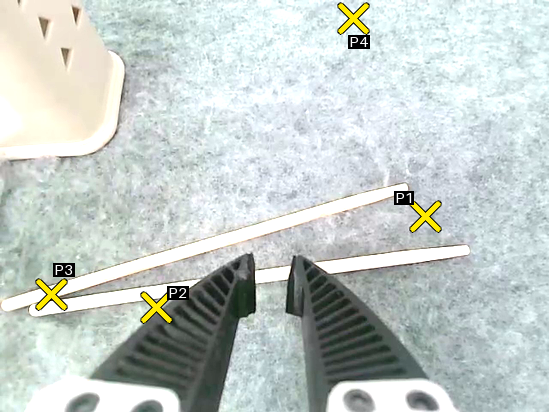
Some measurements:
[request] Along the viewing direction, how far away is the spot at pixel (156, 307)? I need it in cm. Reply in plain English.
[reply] It's about 17.1 centimeters away.
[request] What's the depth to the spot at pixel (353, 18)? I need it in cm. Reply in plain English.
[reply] That's 23.4 centimeters.
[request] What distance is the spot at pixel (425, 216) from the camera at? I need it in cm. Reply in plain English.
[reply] 18.0 centimeters, roughly.
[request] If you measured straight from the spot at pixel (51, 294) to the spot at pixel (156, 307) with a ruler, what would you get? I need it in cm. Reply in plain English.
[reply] I'd say 4.8 centimeters.
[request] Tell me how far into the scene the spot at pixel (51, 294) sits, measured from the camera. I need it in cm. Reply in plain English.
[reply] 17.4 centimeters.
